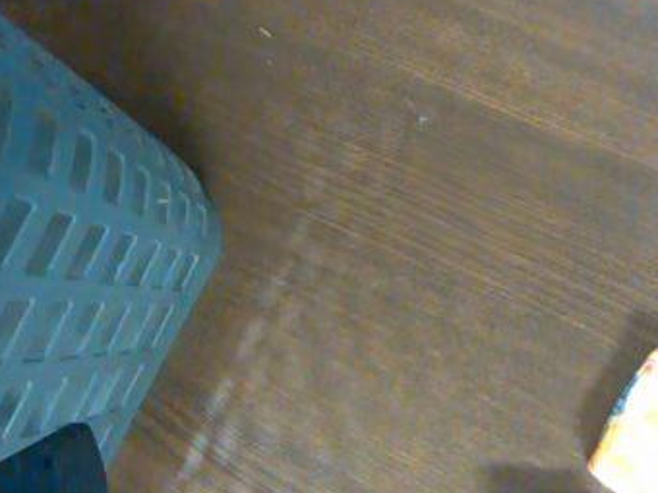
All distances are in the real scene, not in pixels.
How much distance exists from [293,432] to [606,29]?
31.1 cm

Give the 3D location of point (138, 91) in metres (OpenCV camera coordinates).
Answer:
(-0.131, -0.109, 0.459)

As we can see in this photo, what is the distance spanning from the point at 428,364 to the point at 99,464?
27.9cm

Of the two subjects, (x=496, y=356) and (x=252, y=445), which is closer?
(x=496, y=356)

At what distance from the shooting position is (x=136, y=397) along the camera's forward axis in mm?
394

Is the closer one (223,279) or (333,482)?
(333,482)

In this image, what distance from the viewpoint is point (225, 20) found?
447mm

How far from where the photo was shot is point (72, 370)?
285mm

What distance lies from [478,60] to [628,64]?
0.298 feet

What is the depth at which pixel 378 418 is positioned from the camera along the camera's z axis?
368 millimetres

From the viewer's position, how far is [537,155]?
365 mm

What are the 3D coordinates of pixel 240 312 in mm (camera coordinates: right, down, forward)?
(-53, 41, 405)

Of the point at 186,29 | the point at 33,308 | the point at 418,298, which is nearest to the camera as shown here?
the point at 33,308

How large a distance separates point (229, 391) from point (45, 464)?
1.045 feet

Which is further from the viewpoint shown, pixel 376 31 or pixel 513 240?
pixel 376 31

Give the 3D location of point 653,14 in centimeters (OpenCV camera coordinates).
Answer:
(19.8, -14.3, 35.8)

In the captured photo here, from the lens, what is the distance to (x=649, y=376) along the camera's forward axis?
0.998 feet

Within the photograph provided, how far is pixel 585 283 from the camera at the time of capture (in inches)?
13.54

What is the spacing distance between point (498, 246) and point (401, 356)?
8.7 cm

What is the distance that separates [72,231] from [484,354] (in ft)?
0.743

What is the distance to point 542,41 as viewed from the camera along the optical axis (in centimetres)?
37.5

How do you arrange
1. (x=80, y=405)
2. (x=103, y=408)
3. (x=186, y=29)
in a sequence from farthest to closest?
(x=186, y=29), (x=103, y=408), (x=80, y=405)

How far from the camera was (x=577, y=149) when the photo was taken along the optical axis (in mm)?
358
